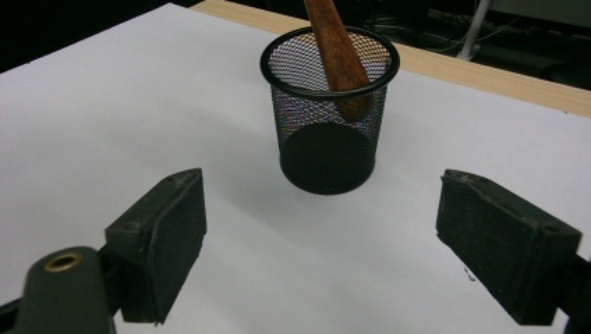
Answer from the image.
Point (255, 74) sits 370 millimeters from the camera.
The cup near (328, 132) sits 199 millimeters from the camera.
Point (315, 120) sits 190 millimeters from the camera.
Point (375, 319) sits 181 millimeters from the camera.
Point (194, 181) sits 84 millimeters from the camera.
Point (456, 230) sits 89 millimeters from the camera.
